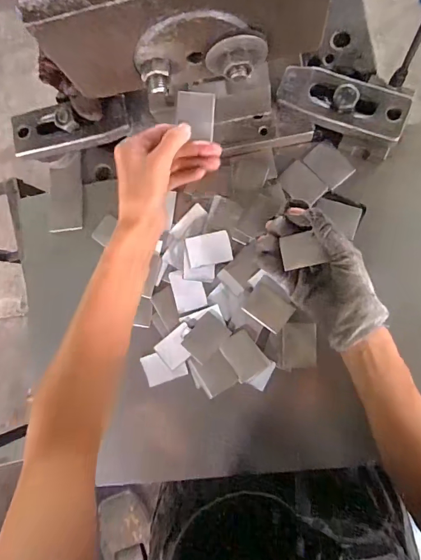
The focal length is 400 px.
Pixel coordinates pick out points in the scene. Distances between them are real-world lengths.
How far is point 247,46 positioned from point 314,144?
22.3 centimetres

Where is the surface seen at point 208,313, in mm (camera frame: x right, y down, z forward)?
(-2, 37, 446)

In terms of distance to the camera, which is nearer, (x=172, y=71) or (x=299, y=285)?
(x=172, y=71)

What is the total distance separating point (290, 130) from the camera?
1.433 feet

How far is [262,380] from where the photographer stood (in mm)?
434

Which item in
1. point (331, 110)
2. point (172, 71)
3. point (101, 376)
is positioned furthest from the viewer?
point (331, 110)

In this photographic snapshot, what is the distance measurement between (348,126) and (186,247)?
21.0 cm

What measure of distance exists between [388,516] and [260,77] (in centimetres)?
48.1

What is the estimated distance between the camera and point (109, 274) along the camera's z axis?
33.5 centimetres

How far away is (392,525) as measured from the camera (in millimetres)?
443

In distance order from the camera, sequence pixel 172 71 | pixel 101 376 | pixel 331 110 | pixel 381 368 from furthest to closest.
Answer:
pixel 331 110 > pixel 381 368 > pixel 101 376 > pixel 172 71

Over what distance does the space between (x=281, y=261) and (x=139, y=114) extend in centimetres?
23.1

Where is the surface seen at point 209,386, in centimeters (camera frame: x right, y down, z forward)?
(-0.1, 11.6, 44.1)

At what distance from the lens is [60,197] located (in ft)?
1.623

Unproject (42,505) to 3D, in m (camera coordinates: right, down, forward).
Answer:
(-0.115, 0.154, 0.278)

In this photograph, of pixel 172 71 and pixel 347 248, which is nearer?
pixel 172 71

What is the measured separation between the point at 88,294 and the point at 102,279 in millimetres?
17

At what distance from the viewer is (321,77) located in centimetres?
40.7

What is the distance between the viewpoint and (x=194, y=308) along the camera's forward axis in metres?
0.449

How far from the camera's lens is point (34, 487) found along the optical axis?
0.283 meters

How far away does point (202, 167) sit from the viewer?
375 mm

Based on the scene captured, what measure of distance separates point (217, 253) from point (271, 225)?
0.241 feet

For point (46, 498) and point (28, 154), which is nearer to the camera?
point (46, 498)
